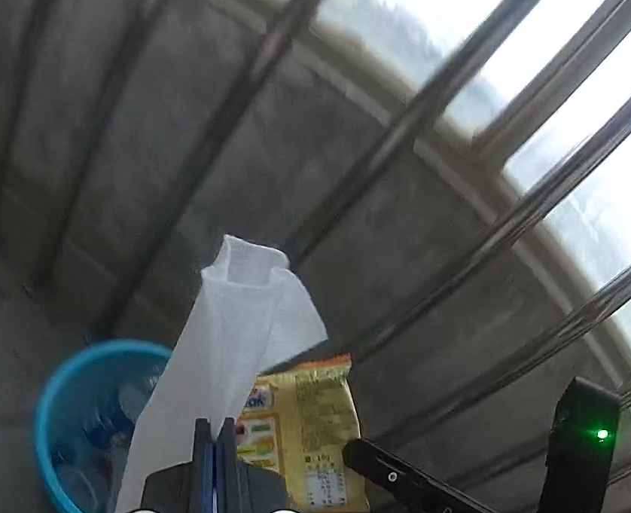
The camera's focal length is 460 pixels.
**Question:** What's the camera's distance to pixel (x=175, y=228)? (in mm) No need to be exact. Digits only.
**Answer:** 671

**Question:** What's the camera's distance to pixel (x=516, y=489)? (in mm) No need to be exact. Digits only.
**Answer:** 718

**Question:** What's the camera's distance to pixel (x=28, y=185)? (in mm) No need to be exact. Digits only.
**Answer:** 675

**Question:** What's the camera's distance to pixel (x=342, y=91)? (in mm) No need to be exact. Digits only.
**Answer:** 541

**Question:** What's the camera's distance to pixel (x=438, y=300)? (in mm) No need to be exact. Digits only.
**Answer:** 622

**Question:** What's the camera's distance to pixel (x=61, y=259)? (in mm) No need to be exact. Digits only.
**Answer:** 723

